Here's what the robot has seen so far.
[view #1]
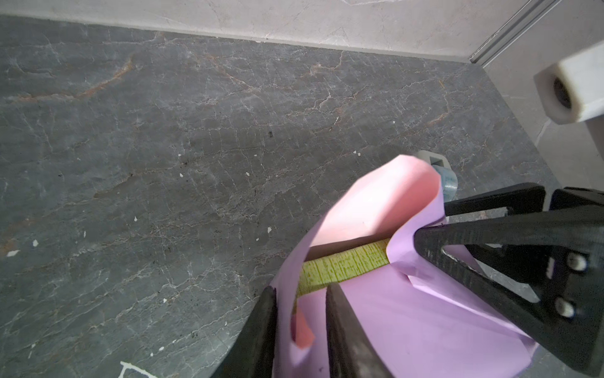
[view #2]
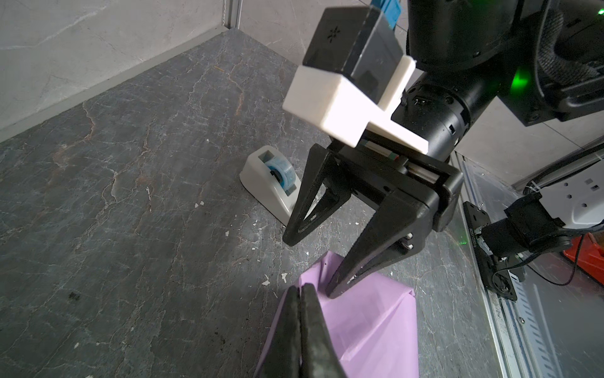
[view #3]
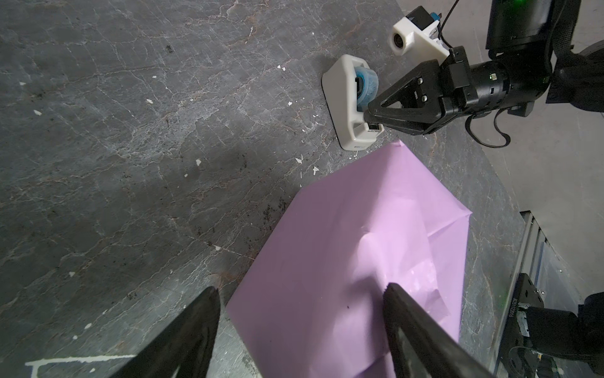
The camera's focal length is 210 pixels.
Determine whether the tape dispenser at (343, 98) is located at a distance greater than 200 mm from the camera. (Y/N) Y
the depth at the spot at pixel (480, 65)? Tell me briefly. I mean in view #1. Somewhere near 575 mm.
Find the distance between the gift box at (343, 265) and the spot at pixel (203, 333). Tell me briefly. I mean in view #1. About 160 mm, straight-line.
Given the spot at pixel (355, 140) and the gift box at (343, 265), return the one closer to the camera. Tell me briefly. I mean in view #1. Pretty sure it's the gift box at (343, 265).
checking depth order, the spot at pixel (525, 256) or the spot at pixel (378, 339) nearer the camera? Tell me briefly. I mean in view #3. The nearer one is the spot at pixel (378, 339).
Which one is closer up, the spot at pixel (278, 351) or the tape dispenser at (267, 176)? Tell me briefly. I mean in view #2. the spot at pixel (278, 351)
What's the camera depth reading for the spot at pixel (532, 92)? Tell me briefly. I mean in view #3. I'd estimate 244 mm.
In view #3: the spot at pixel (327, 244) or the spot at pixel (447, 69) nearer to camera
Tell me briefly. Closer: the spot at pixel (327, 244)
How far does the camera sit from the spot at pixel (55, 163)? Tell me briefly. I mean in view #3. Looks like 155 mm.
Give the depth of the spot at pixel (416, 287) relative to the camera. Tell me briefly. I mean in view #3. Somewhere near 101 mm.
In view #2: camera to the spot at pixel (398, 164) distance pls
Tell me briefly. Approximately 132 mm.
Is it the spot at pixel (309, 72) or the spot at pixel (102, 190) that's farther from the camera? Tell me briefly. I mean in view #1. The more distant is the spot at pixel (309, 72).
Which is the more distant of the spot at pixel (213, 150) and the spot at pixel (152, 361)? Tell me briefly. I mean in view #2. Farther: the spot at pixel (213, 150)
